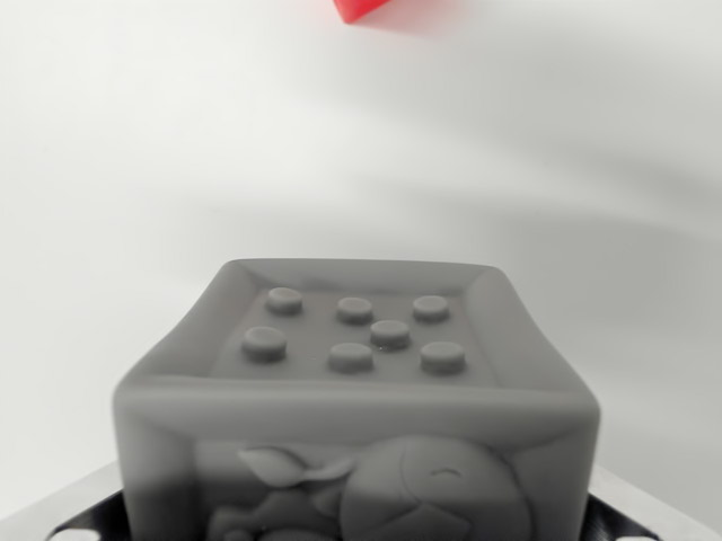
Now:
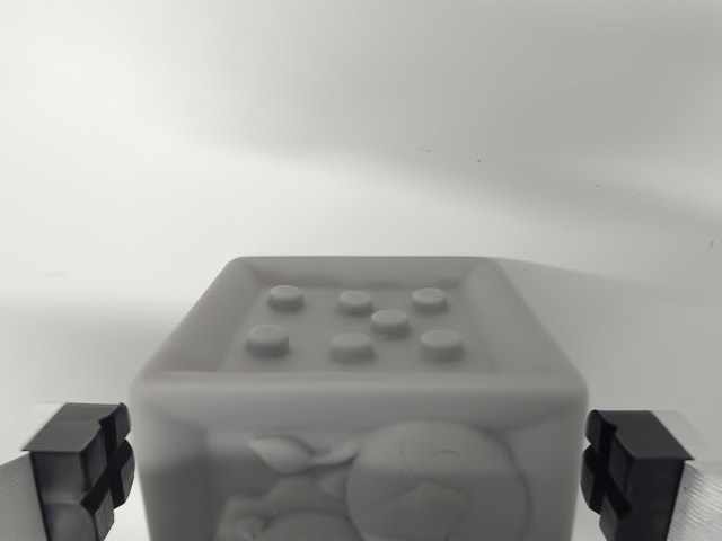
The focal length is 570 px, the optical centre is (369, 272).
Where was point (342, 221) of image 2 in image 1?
[358, 192]
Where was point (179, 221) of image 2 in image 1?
[279, 188]
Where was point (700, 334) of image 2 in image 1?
[531, 258]
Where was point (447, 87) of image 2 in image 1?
[411, 132]
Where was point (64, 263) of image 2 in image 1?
[221, 205]
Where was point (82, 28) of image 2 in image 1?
[244, 95]
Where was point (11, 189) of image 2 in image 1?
[200, 168]
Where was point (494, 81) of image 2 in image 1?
[433, 130]
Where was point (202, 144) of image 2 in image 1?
[294, 152]
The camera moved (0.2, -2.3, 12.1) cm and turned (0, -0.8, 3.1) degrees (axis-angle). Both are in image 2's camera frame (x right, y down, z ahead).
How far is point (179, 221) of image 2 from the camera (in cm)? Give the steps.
Same point in image 1: (279, 188)
Lens distortion: small
Without the rotation = (279, 188) rotated by (0, 0.8, -3.1) degrees = (283, 193)
Disparity in x = 283 - 179 = 104 px
Pixels from centre = 283 - 369 = -86 px
Depth = (focal length * move right - pixels from centre * move ahead) / disparity = (570 * 0.2 - (-86) * 12.1) / 104 = (114 - (-1040.6)) / 104 = 1154.6 / 104 = 11.1 cm
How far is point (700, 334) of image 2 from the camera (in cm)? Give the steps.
Same point in image 1: (531, 258)
Lens distortion: small
Without the rotation = (531, 258) rotated by (0, 0.8, -3.1) degrees = (539, 249)
Disparity in x = 539 - 700 = -161 px
Pixels from centre = 539 - 369 = 170 px
Depth = (focal length * move right - pixels from centre * move ahead) / disparity = (570 * 0.2 - 170 * 12.1) / (-161) = (114 - 2057) / (-161) = -1943 / (-161) = 12.1 cm
